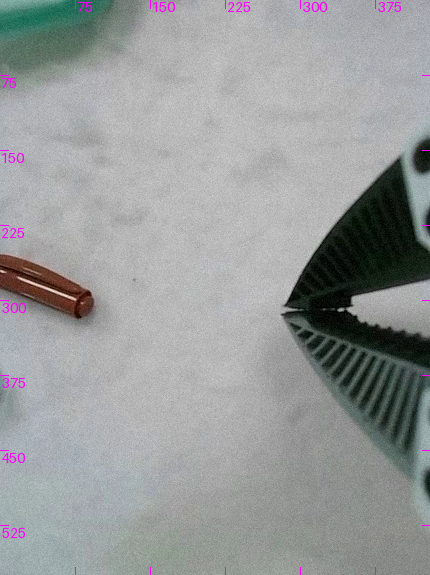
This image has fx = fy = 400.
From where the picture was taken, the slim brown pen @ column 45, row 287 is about 0.153 m away.
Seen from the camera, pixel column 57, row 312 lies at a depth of 0.160 m.
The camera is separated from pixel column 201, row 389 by 0.149 m.
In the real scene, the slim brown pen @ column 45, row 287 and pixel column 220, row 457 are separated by 0.091 m, point to point.
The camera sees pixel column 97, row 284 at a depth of 0.156 m.
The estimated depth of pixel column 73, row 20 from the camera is 0.153 m.
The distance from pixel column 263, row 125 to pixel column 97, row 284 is 0.085 m.
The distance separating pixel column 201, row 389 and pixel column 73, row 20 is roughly 0.146 m.
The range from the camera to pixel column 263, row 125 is 0.143 m.
